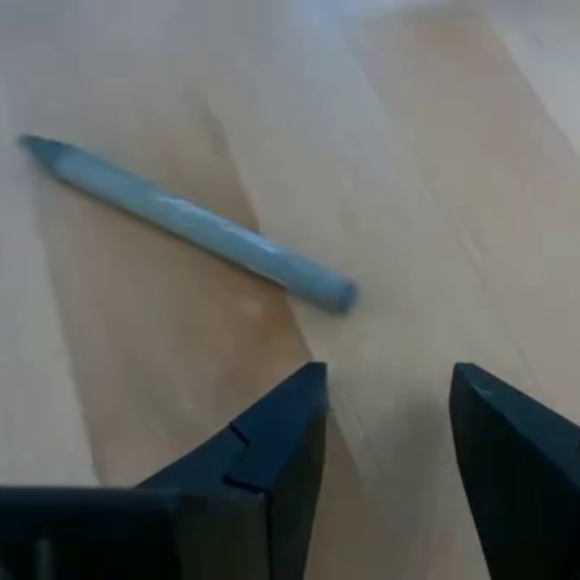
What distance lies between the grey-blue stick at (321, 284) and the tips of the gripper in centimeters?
3 cm
